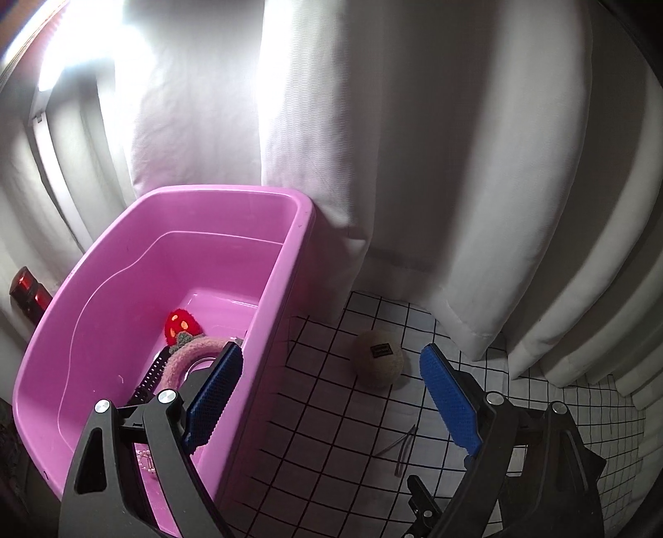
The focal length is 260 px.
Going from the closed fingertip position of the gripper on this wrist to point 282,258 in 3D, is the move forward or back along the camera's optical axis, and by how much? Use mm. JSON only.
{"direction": "forward", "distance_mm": 55}

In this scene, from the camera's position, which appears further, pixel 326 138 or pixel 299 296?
pixel 299 296

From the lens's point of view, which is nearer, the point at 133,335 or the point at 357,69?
the point at 357,69

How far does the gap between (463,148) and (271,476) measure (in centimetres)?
41.2

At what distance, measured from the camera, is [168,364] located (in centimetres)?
27.4

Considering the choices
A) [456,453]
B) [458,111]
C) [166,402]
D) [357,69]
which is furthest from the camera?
[456,453]

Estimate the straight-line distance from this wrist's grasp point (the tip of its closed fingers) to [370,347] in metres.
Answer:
0.182

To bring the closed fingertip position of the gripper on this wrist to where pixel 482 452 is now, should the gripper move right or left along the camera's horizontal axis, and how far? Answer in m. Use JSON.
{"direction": "right", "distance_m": 0.041}

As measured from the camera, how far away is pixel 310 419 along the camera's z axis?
0.273 metres

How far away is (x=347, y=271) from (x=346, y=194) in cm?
10.6

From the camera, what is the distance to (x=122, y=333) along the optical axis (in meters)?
0.244

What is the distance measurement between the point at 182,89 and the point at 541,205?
15.41 inches

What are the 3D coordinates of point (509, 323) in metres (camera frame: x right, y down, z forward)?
(0.291, 0.075, 0.337)

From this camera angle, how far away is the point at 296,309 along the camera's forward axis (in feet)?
1.219

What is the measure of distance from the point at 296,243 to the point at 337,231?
8.2 centimetres

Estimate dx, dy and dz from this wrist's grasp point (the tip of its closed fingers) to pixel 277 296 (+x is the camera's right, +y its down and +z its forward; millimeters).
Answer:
(-35, -22, 32)

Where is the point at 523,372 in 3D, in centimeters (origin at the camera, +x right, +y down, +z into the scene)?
(29.1, 14.5, 28.5)

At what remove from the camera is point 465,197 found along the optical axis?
0.238m

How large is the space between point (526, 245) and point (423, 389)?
223 millimetres

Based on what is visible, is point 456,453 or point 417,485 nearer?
point 417,485

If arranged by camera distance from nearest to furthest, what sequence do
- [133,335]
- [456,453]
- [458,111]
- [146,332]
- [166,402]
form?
[166,402] → [458,111] → [456,453] → [133,335] → [146,332]

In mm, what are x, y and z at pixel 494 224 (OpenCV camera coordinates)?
(154, -49, 201)

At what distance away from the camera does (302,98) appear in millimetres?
165

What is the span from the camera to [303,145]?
201 millimetres

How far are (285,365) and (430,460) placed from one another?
0.744 feet

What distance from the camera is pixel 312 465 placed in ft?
0.764

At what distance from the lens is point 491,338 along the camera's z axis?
0.277m
